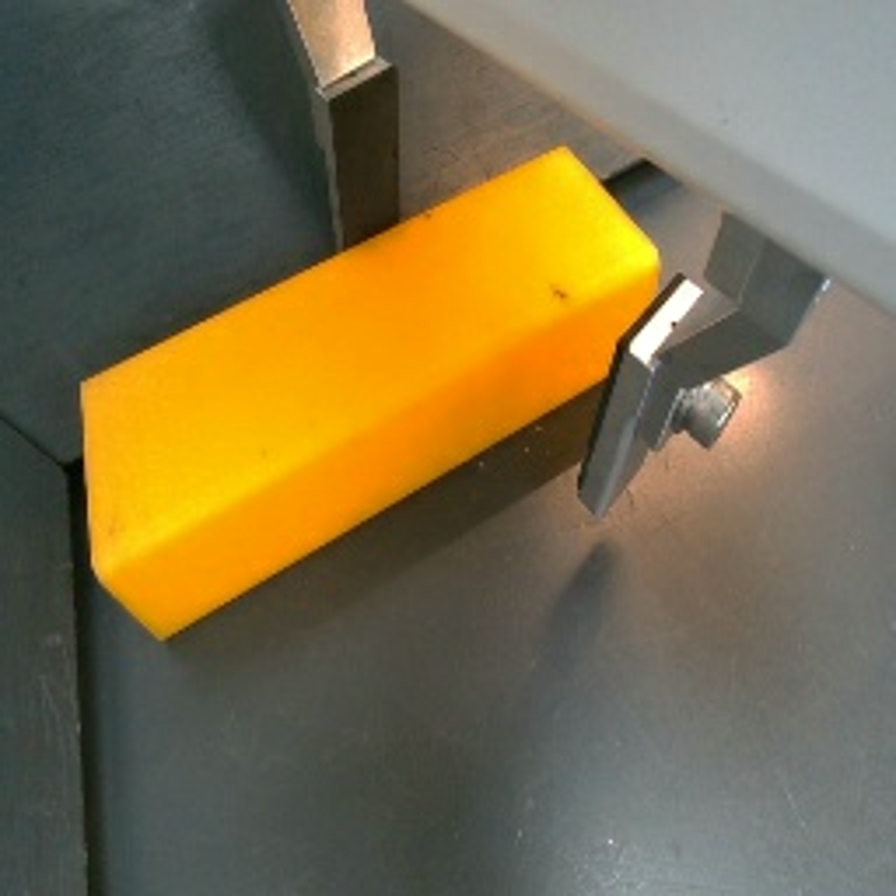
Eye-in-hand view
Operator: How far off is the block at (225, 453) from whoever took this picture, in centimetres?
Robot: 13 cm.
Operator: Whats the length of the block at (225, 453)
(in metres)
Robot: 0.15 m.
